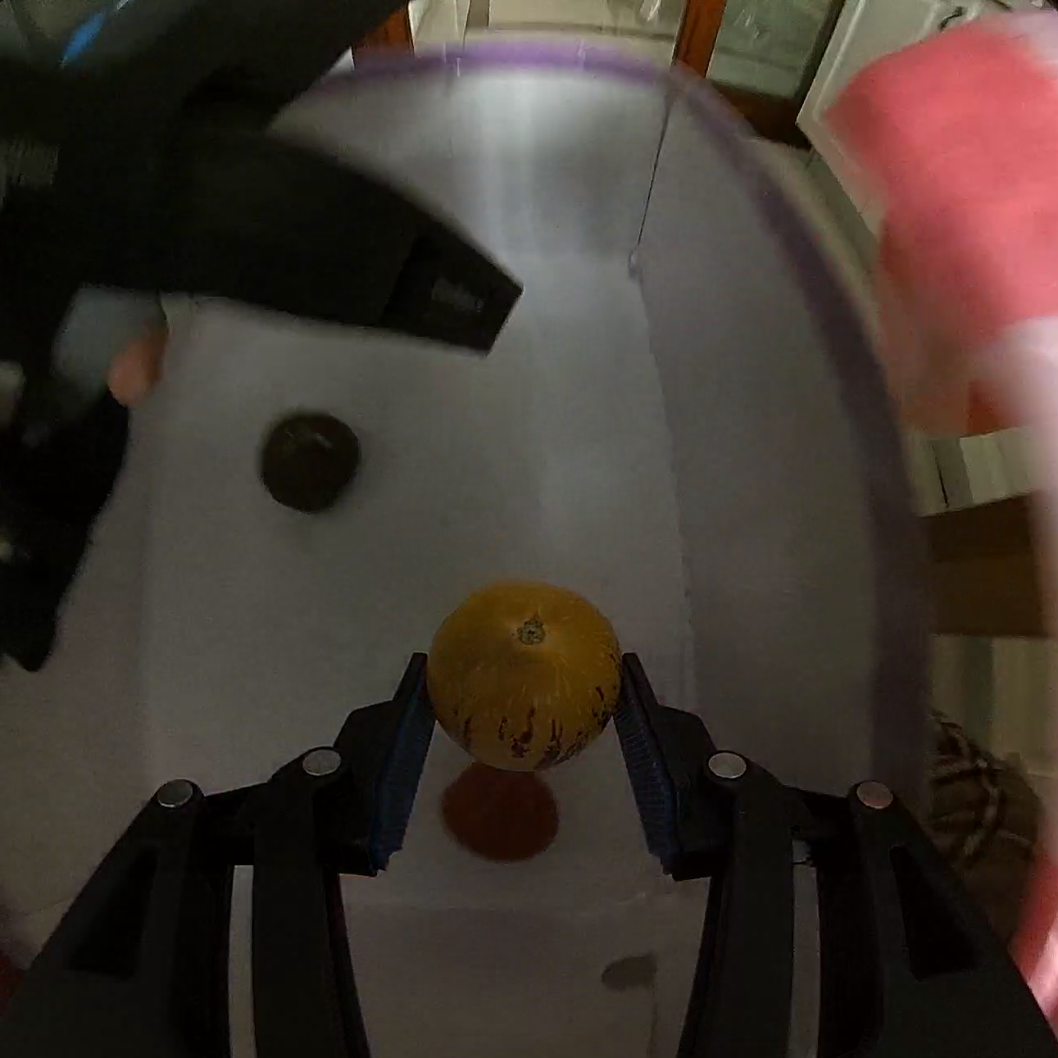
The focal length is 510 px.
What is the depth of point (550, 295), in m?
0.222
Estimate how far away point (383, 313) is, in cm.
6.2
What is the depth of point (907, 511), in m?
0.080
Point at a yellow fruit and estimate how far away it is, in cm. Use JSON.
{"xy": [523, 674], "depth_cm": 9.6}
